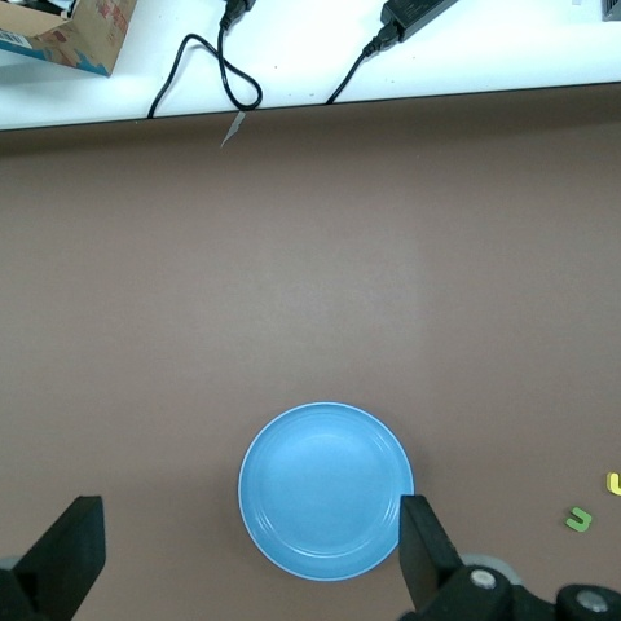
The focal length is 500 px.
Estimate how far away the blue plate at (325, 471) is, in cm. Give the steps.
Actual span ≈ 19.8 cm
Edges: (297, 574), (349, 406)
Span in the image = sqrt((349 - 297)^2 + (574 - 406)^2) = 176 px
Depth = focal length * actual span / span in the image = 500 * 19.8 / 176 = 56.2 cm
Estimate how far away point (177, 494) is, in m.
0.592
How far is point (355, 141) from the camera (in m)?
0.633
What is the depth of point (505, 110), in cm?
63.3
